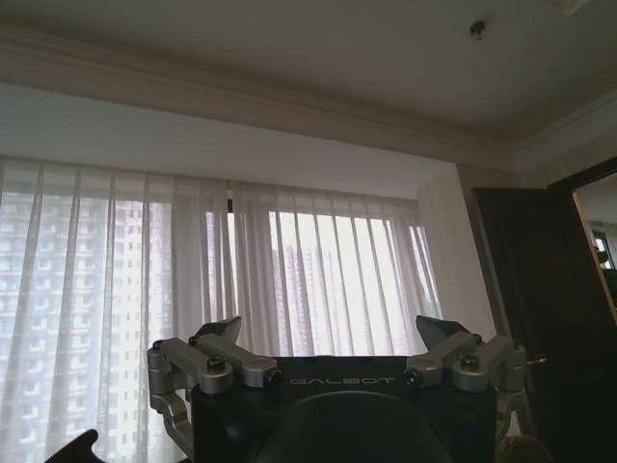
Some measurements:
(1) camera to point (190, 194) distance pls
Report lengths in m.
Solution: Somewhere near 2.543 m.
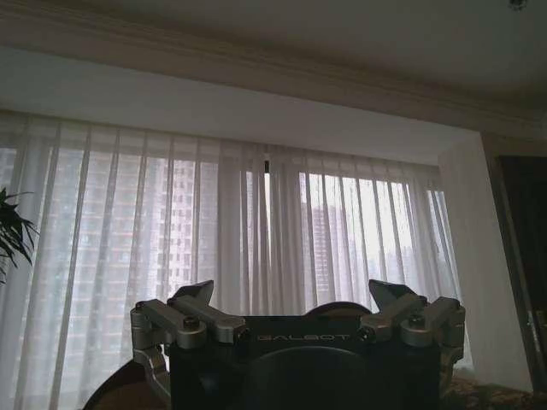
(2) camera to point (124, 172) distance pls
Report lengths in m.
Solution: Somewhere near 2.318 m.
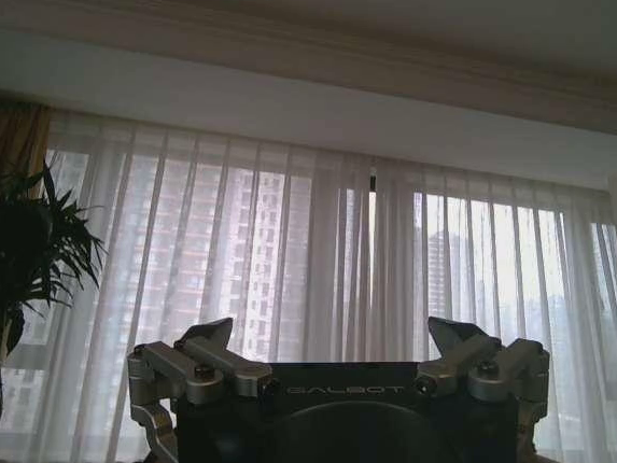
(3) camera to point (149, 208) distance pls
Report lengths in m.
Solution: Somewhere near 2.382 m.
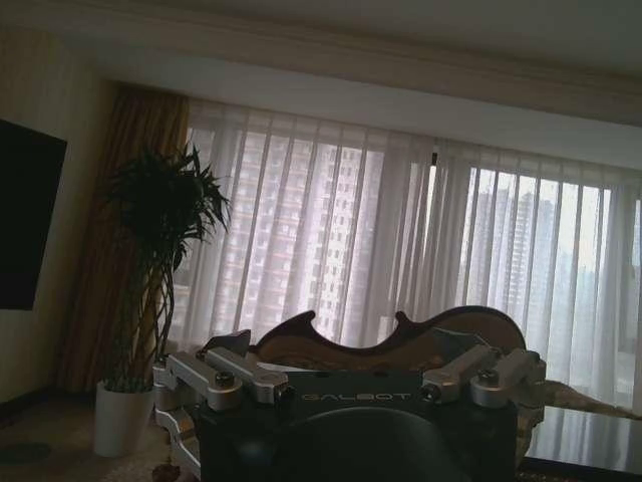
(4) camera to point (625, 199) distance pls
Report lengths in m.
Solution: Somewhere near 3.073 m.
